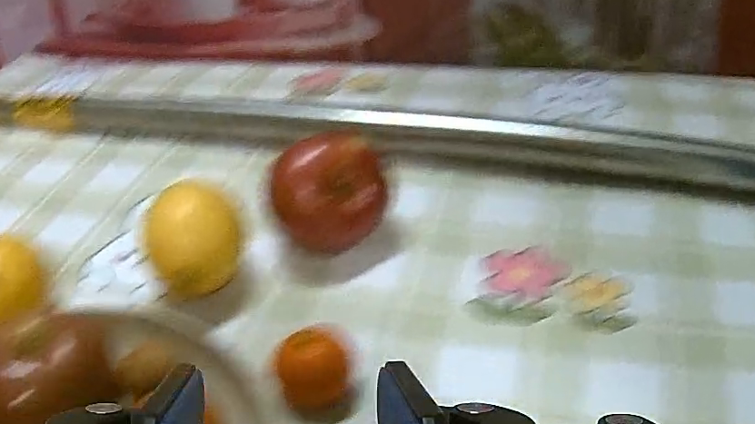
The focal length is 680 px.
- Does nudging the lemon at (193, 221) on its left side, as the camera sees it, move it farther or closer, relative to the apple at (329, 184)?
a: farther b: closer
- b
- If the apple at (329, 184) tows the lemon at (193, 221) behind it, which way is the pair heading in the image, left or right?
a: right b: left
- a
